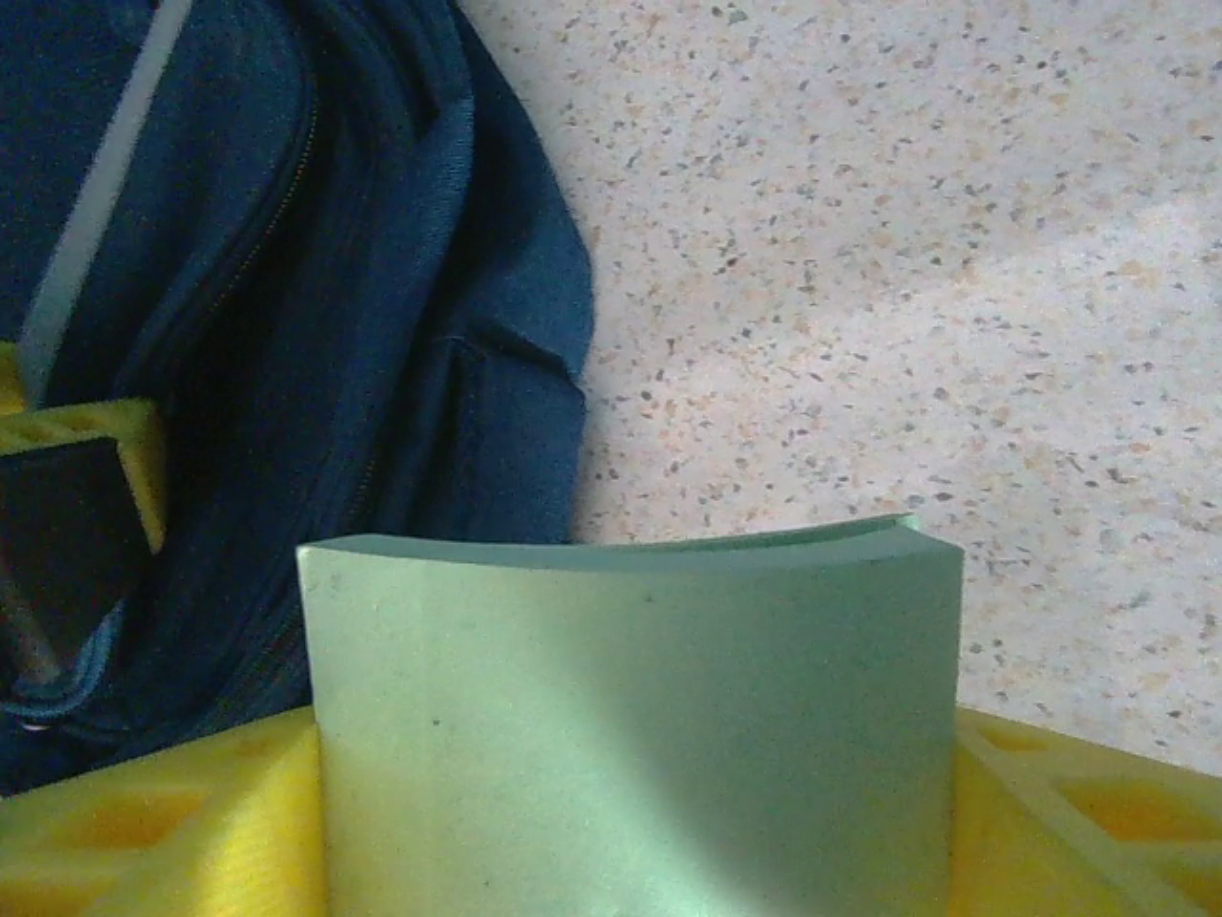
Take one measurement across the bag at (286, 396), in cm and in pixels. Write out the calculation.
True size ≈ 14.8 cm
Edge pixels: (39, 396), (581, 396)
Size in pixels = 581 - 39 = 542 px
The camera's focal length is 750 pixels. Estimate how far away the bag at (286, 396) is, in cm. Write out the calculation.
Distance = focal length × true size / size in pixels = 750 × 14.8 / 542 = 20.5 cm
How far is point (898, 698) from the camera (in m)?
0.071
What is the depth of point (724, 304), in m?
0.205
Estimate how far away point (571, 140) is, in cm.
22.9
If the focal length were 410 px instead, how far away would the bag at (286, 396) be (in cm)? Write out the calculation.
Distance = focal length × true size / size in pixels = 410 × 14.8 / 542 = 11.2 cm
